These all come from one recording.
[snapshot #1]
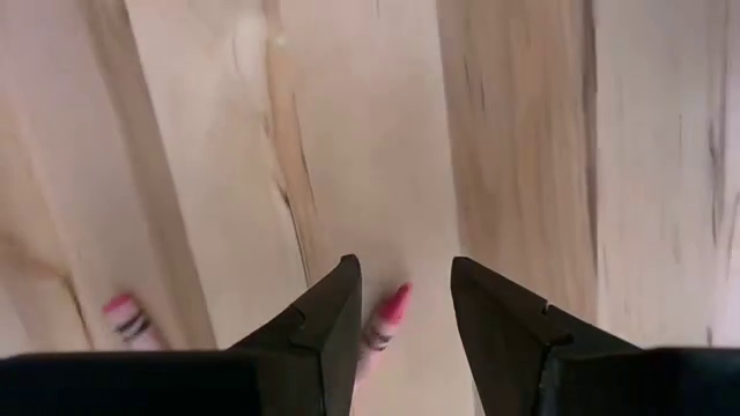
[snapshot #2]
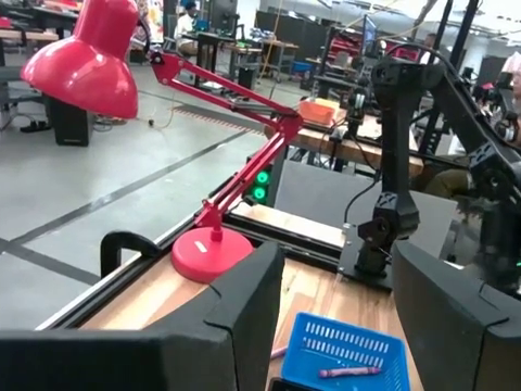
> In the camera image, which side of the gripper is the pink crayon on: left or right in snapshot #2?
right
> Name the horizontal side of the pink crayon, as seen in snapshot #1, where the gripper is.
right
